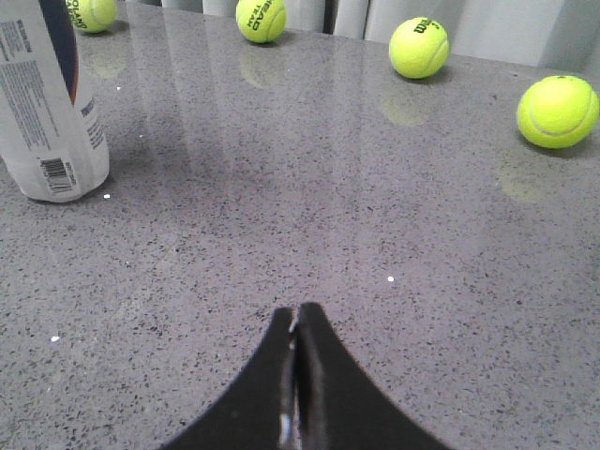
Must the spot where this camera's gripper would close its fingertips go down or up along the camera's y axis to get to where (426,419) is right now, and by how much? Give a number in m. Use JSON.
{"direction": "down", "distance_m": 0.074}

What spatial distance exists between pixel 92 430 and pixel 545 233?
32.6 cm

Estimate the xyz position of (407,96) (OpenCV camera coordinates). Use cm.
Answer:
(12.3, -13.2, 51.9)

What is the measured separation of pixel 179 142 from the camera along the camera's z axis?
432 mm

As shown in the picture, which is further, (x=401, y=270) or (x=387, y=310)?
(x=401, y=270)

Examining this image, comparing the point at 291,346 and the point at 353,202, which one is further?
the point at 353,202

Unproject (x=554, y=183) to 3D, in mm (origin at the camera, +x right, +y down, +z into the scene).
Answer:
(221, -27, 400)

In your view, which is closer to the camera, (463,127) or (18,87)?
(18,87)

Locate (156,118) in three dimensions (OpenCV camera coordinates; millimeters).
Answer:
(-141, -96, 464)

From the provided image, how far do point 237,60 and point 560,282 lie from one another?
17.17 inches

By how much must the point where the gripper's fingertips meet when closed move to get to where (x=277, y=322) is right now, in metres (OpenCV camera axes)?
(-0.007, -0.008, -0.014)

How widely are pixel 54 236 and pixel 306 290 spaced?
0.18 meters

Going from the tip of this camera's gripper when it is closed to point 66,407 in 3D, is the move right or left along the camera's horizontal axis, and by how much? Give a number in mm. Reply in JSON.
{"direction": "left", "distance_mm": 122}

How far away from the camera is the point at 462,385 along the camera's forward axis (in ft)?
0.84

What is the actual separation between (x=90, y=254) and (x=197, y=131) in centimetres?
17.3

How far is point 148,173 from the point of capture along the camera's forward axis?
0.39m

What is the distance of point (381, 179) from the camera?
398 mm

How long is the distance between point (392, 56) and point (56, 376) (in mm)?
465

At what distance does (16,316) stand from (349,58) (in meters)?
0.47

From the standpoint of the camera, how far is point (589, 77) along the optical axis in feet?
1.88

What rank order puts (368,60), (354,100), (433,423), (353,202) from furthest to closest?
(368,60), (354,100), (353,202), (433,423)

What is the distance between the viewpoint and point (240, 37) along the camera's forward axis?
640 mm

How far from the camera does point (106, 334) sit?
0.27 m

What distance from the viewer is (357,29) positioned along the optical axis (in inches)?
25.59

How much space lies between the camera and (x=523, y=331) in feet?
0.93

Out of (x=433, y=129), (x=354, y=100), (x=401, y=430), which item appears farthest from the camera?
(x=354, y=100)

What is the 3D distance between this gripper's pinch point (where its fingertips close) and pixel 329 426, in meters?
0.05
